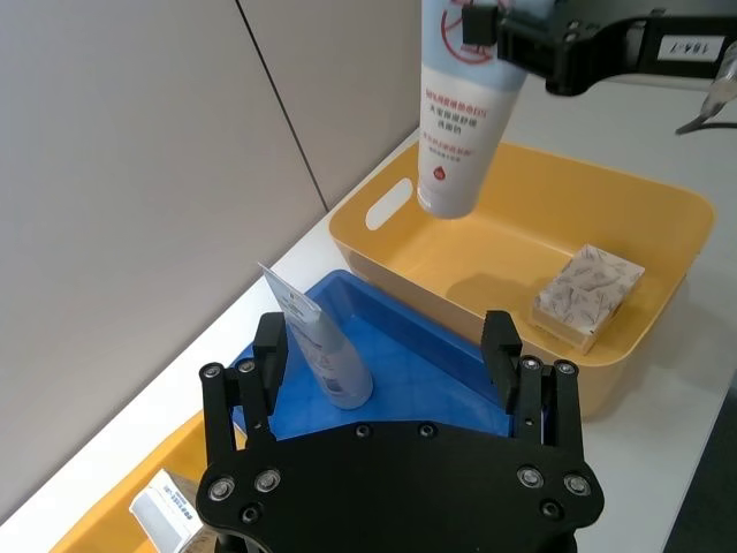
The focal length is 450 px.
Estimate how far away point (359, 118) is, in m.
0.669
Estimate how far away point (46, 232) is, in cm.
37.5
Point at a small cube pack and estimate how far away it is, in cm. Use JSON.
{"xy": [587, 295], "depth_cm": 42.6}
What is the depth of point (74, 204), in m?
0.386
